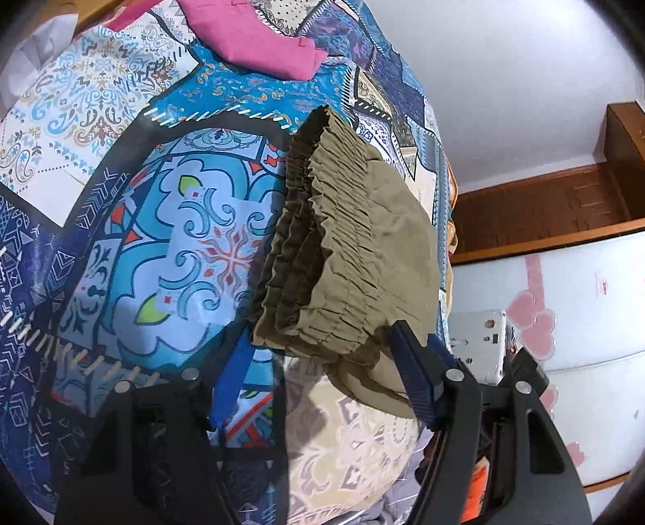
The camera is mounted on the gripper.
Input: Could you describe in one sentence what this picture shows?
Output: A robot's black gripper is at a folded olive-green garment with a gathered elastic edge, lying on a colourful patterned bedspread, with a pink cloth and some white and wooden furniture nearby.
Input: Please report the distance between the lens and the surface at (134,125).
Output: 14.3 centimetres
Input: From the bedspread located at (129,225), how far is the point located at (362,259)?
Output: 13.0 centimetres
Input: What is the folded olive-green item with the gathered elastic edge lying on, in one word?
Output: Bedspread
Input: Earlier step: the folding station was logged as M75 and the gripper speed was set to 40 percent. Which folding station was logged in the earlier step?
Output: The folding station was logged as M75.
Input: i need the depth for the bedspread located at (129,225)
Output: 11.0 centimetres
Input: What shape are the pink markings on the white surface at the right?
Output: Hearts
